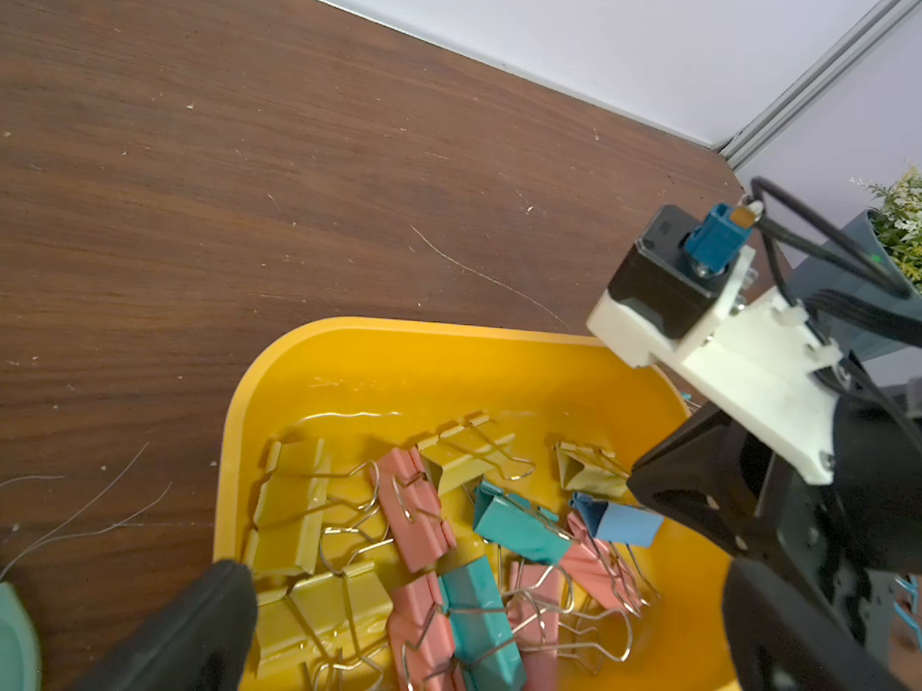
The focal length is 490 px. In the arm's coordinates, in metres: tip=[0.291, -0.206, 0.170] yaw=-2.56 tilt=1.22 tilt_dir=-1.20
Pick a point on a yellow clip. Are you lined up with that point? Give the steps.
Yellow clip: pixel (590, 471)
Going straight down, the gripper lands at: (307, 645)
Offset right in the image ≈ 0.148 m
Offset up in the image ≈ 0.088 m
Image right, in the arm's axes = (cos(yaw), sin(yaw)) = (cos(-2.56), sin(-2.56)) = (-0.836, -0.549)
Image up, in the arm's axes = (-sin(yaw), cos(yaw)) = (0.549, -0.836)
Move = offset right * image right + offset up * image up = 0.148 * (-0.836, -0.549) + 0.088 * (0.549, -0.836) = (-0.075, -0.155) m
Target = tip + move = (0.291, -0.206) + (-0.075, -0.155) = (0.216, -0.361) m
Distance to move = sqrt((-0.075)^2 + (-0.155)^2) = 0.172 m
Lined up (within 0.02 m)? 0.172 >= 0.02, so no
